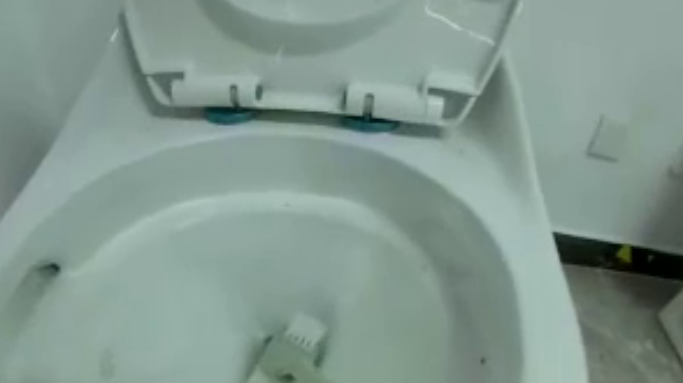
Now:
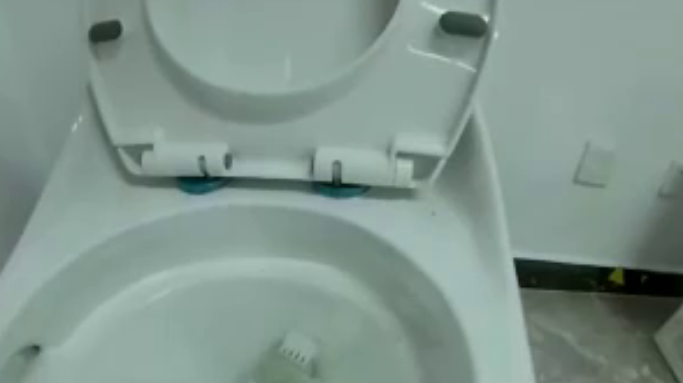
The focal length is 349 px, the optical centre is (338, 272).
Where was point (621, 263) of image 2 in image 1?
[629, 240]
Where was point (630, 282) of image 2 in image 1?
[637, 260]
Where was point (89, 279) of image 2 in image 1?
[113, 202]
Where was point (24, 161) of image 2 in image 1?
[39, 108]
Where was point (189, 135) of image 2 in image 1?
[220, 67]
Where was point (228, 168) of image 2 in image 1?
[259, 99]
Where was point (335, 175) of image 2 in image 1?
[367, 108]
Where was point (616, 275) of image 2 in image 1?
[624, 252]
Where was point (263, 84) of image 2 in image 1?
[300, 17]
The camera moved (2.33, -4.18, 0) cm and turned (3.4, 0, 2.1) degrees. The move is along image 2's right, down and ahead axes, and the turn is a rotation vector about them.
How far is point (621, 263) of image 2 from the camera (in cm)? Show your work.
Match in image 1: (629, 240)
Lens distortion: too large to triangulate
Estimated depth ≈ 77.2 cm
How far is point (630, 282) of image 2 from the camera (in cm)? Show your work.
Match in image 1: (637, 260)
Lens distortion: too large to triangulate
Estimated depth ≈ 80.3 cm
